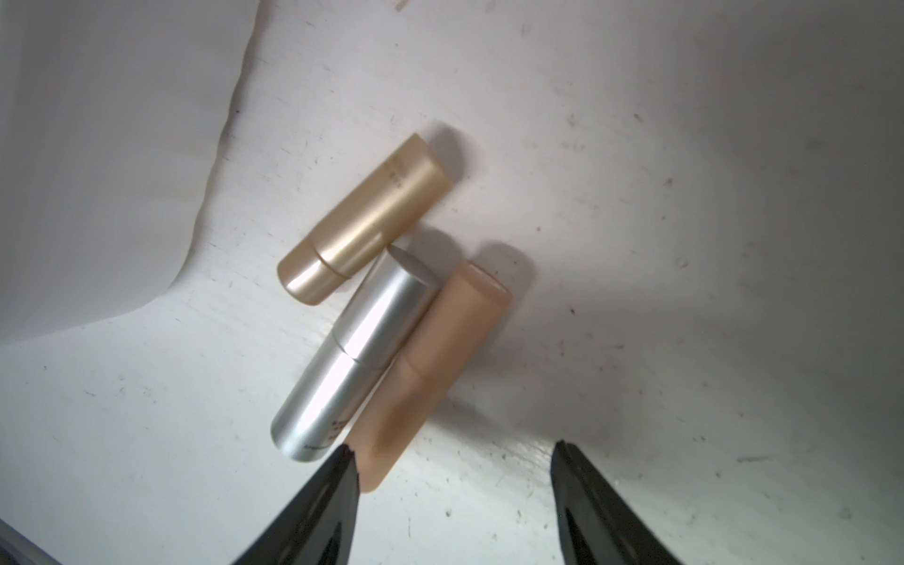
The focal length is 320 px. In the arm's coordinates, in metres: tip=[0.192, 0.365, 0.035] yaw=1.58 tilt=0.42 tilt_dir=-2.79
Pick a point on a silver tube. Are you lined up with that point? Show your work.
Silver tube: pixel (391, 301)
Going straight down, the gripper lands at: (465, 418)
Error right in the image ~ -0.022 m
Error up in the image ~ 0.044 m
Image right, in the arm's axes = (cos(yaw), sin(yaw)) = (cos(1.58), sin(1.58)) = (-0.009, 1.000)
Image up, in the arm's axes = (-sin(yaw), cos(yaw)) = (-1.000, -0.009)
Move = error right * image right + error up * image up = -0.022 * (-0.009, 1.000) + 0.044 * (-1.000, -0.009) = (-0.044, -0.022) m
New position = tip + move = (0.192, 0.365) + (-0.044, -0.022) = (0.148, 0.343) m
Distance to move = sqrt((-0.044)**2 + (-0.022)**2) = 0.049 m
Lined up (within 0.02 m)? 0.049 >= 0.02, so no
